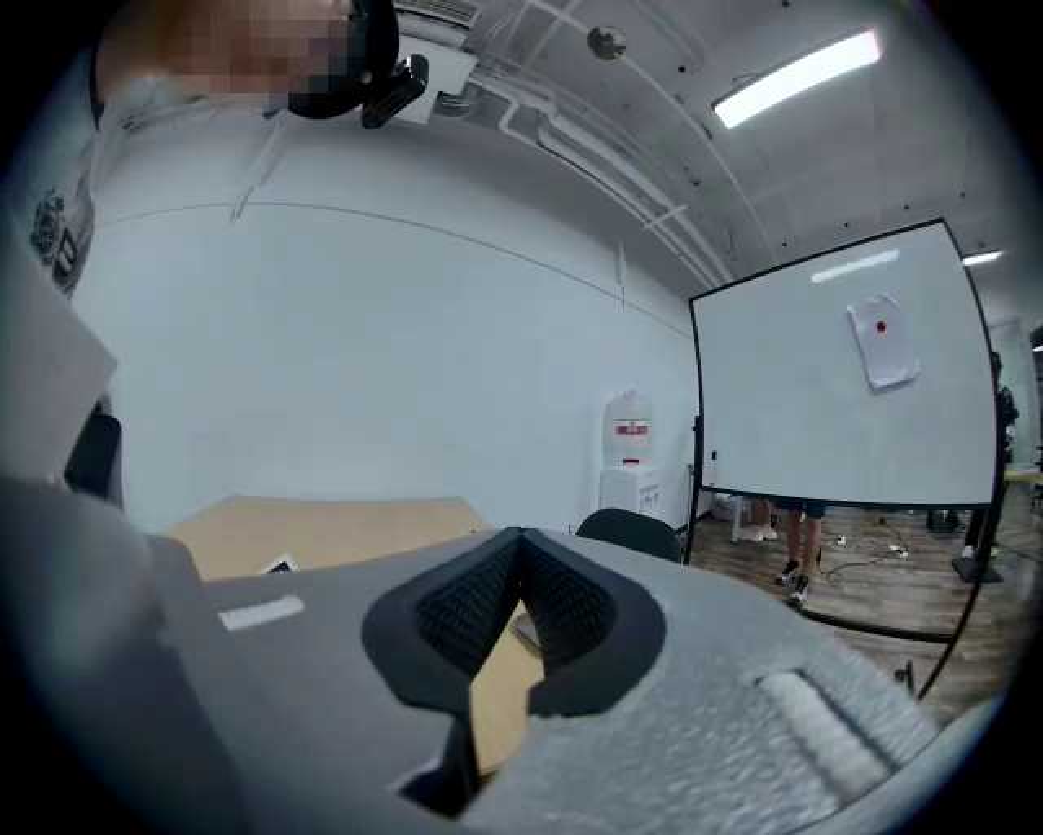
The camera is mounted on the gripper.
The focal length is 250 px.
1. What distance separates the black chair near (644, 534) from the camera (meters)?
0.693
